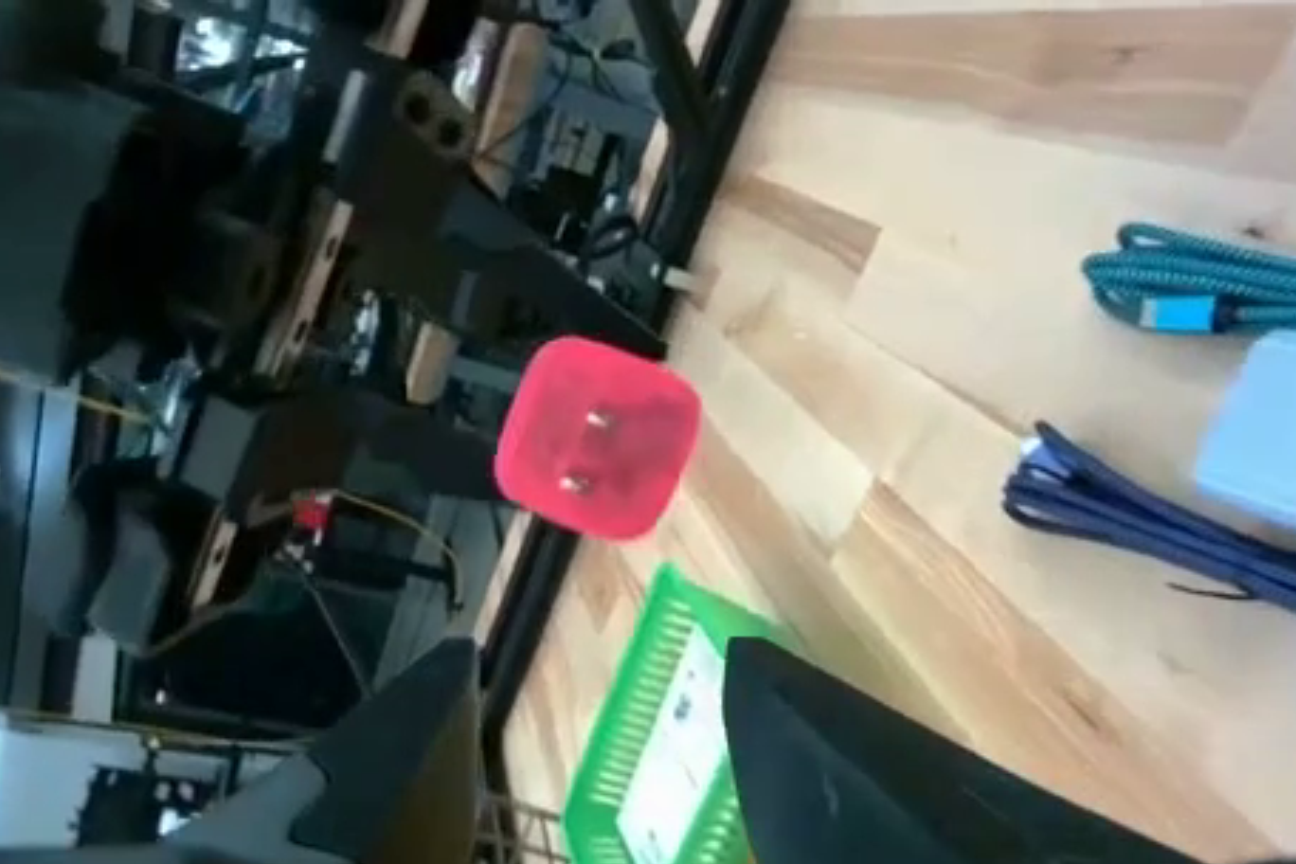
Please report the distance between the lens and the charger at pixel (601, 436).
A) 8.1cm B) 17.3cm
B
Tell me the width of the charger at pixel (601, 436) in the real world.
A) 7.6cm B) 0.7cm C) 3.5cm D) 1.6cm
C
